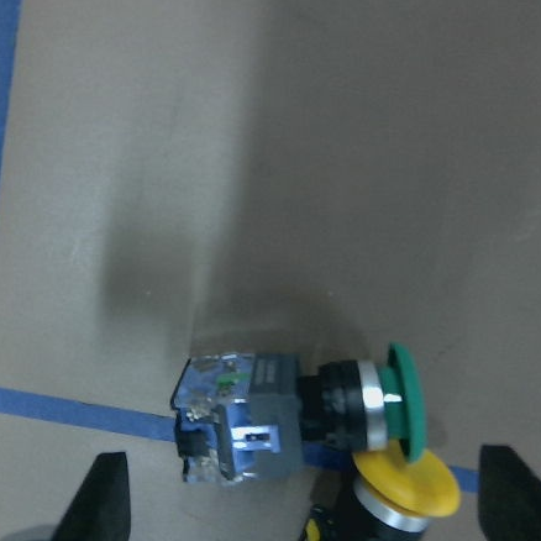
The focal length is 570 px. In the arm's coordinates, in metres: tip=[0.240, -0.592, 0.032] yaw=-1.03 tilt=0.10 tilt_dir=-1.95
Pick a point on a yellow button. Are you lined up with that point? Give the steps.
Yellow button: pixel (425, 488)
Where the gripper would land: (291, 430)
Gap right in the image ~ 0.047 m
Gap up in the image ~ -0.028 m
Image right, in the arm's axes = (cos(yaw), sin(yaw)) = (cos(-1.03), sin(-1.03)) = (0.515, -0.857)
Image up, in the arm's axes = (-sin(yaw), cos(yaw)) = (0.857, 0.515)
Move = gap right * image right + gap up * image up = 0.047 * (0.515, -0.857) + (-0.028) * (0.857, 0.515) = (0.000, -0.055) m
New position = tip + move = (0.240, -0.592) + (0.000, -0.055) = (0.240, -0.647) m
Length of the move = sqrt(0.000**2 + (-0.055)**2) = 0.055 m
Lined up (within 0.02 m)? 0.055 >= 0.02, so no
